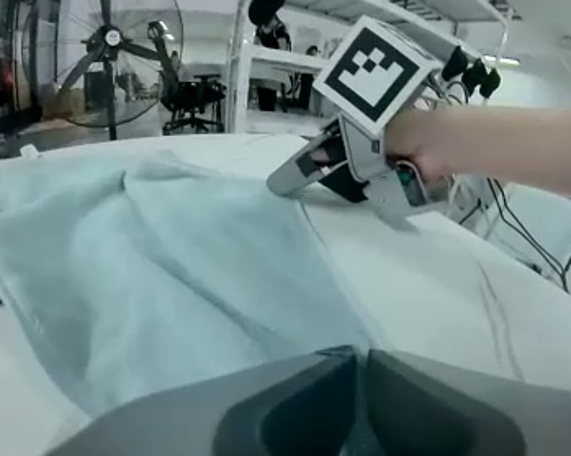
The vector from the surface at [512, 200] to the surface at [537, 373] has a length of 134.6 cm.
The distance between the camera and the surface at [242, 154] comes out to 42.4 cm.
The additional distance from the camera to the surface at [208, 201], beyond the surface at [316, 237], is 3.5 cm.
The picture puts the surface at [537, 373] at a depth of 8.4 cm.
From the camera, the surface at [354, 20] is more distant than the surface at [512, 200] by 51.7 cm.
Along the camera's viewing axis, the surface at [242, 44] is 101.6 cm out.
